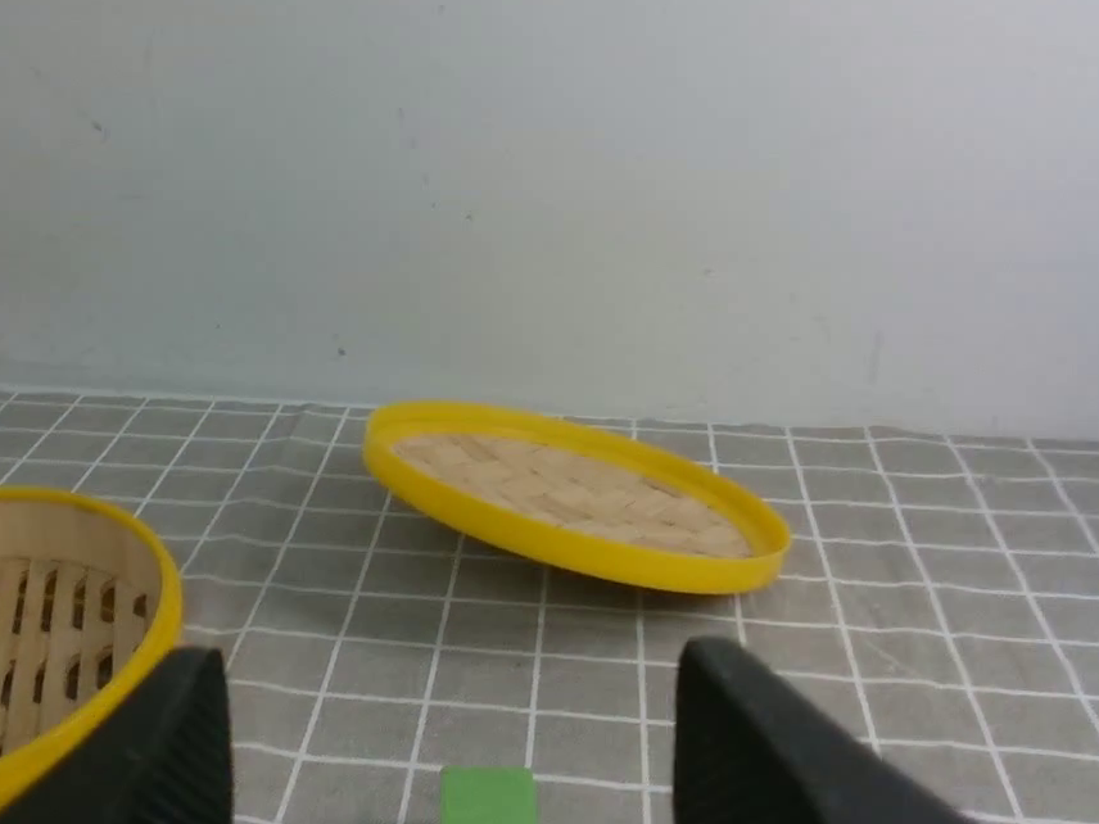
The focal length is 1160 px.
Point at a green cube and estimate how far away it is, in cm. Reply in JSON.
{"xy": [489, 795], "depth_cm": 42.4}
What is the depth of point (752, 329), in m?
0.718
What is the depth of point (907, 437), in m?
0.721
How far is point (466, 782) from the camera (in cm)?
43.1
